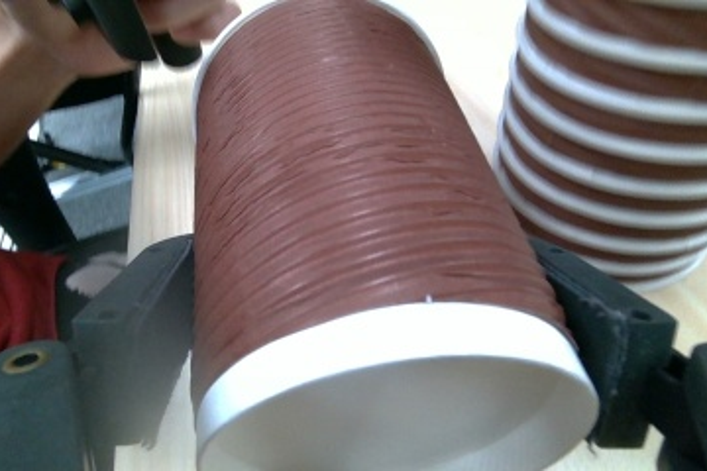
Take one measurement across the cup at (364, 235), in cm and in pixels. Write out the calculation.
Physical size ≈ 5.7 cm
Edge pixels: (195, 235), (525, 235)
Apparent size = 525 - 195 = 330 px
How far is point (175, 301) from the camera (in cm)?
7.8
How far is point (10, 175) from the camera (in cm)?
38.5
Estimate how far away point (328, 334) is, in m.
0.05
